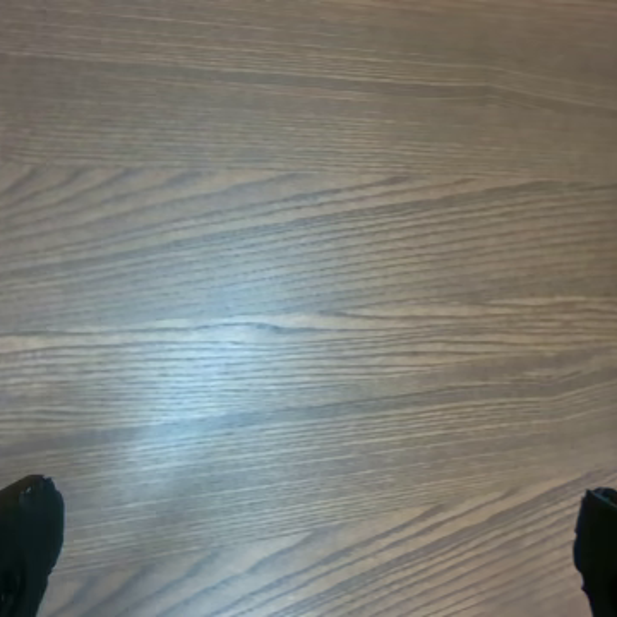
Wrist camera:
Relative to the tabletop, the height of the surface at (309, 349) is 0.0 cm.
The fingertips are 31.9 cm off the tabletop.
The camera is 41.4 cm above the tabletop.
